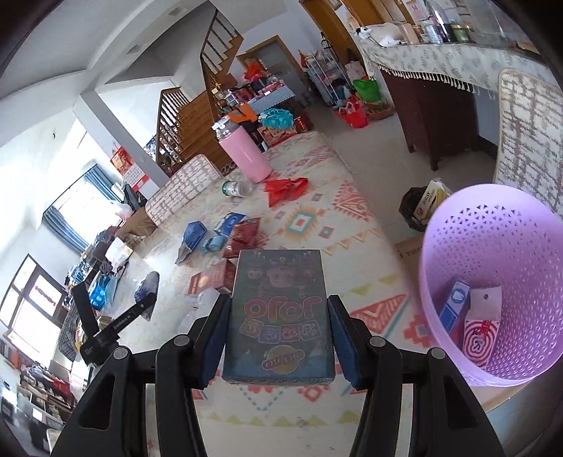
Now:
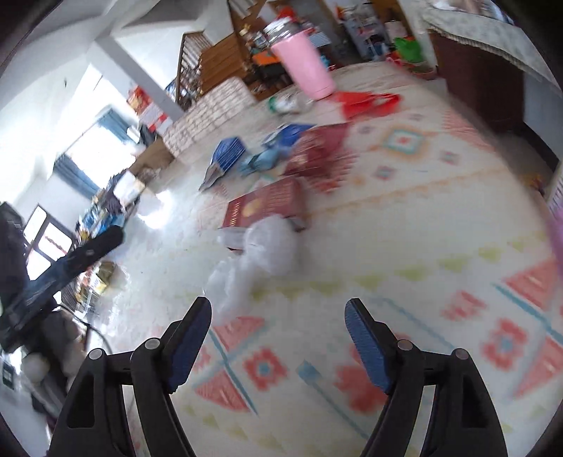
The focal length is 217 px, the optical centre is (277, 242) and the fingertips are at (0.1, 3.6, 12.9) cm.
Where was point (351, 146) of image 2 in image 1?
[266, 231]
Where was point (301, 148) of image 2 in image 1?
[230, 240]
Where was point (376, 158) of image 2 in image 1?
[279, 240]
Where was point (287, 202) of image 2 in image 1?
[220, 278]
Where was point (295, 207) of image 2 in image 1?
[223, 281]
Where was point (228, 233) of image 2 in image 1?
[190, 298]
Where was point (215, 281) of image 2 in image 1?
[184, 326]
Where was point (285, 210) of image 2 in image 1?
[218, 283]
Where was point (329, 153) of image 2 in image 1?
[248, 241]
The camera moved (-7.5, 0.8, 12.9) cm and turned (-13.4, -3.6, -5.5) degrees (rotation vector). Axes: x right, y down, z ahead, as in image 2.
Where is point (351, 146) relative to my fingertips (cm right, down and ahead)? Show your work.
In image 1: (266, 231)
Lens distortion: too large to triangulate
Depth ≈ 22.4 cm
Right of the camera ≈ 8.6 cm
Down from the camera ≈ -11.2 cm
Offset = (right, down, depth) - fingertips = (8.6, -11.2, 22.4) - (0.1, 3.6, 12.9) = (8.5, -14.8, 9.5) cm
Between the fingers? no
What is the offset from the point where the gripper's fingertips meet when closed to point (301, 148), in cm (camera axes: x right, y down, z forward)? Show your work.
In image 1: (230, 240)
Lens distortion: too large to triangulate
Depth ≈ 20.7 cm
Right of the camera ≈ 2.4 cm
Down from the camera ≈ -9.7 cm
Offset = (right, down, depth) - fingertips = (2.4, -9.7, 20.7) - (0.1, 3.6, 12.9) = (2.3, -13.3, 7.8) cm
Between the fingers? no
